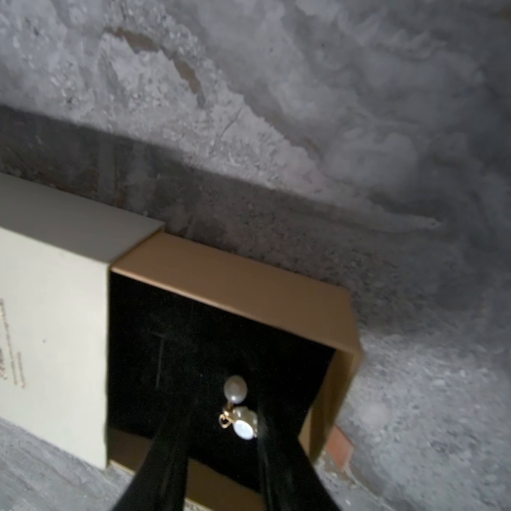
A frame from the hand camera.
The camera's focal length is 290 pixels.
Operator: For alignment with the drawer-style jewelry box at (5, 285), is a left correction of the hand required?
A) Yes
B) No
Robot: A)
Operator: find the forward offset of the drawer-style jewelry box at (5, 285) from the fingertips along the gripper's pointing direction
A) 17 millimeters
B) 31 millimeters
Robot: A)
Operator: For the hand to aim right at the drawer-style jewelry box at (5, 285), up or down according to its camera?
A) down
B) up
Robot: B)
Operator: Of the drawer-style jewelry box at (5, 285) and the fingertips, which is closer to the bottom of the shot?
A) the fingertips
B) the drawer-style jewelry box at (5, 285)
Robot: A)
